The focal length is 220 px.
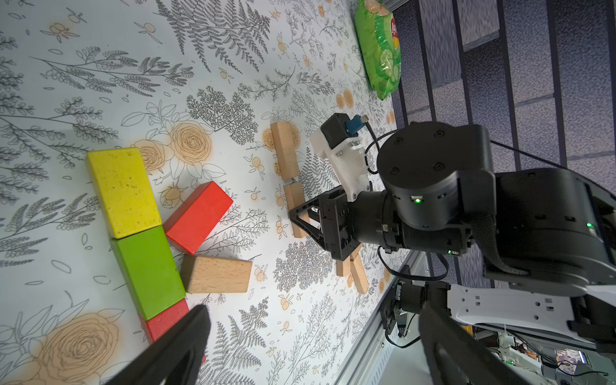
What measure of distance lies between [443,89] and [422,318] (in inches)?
29.63

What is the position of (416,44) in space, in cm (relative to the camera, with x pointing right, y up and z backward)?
(33.4, 43.2, -68.1)

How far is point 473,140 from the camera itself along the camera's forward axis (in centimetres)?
14.0

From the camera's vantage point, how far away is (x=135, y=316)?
177 millimetres

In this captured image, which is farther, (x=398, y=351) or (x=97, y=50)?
(x=398, y=351)

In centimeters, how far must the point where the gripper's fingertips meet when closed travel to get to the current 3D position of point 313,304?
26.6

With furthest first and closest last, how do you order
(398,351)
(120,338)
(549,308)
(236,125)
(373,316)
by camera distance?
1. (398,351)
2. (373,316)
3. (549,308)
4. (236,125)
5. (120,338)

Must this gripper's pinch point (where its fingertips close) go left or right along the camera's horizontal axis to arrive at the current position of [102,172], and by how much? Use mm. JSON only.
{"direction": "left", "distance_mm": 144}

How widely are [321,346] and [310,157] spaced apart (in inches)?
11.12

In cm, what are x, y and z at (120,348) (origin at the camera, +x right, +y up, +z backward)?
(-14.9, -11.6, -16.9)

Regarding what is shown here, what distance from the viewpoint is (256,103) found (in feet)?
0.944

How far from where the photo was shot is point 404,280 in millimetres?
591

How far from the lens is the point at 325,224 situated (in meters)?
0.246

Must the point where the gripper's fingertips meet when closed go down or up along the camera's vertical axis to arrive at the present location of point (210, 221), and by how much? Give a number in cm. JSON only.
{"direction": "up", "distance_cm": 2.4}

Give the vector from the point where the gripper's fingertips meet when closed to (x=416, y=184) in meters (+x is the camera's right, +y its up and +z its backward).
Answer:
(0.069, 0.054, -0.046)

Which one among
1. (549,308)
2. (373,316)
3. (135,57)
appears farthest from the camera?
(373,316)

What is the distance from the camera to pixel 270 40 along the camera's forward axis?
319 millimetres

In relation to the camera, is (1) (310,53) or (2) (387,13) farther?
(2) (387,13)

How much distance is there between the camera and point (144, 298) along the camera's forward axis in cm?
16.0

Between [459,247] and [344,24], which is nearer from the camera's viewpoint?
[459,247]

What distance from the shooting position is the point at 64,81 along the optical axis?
0.160 meters

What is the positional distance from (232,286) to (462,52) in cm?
79.8

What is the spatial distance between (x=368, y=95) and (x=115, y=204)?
54.8cm

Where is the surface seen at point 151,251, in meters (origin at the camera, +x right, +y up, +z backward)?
(-0.123, -0.044, -0.166)

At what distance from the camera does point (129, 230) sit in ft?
0.515

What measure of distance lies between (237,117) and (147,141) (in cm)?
10.1

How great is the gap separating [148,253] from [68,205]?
0.206 ft
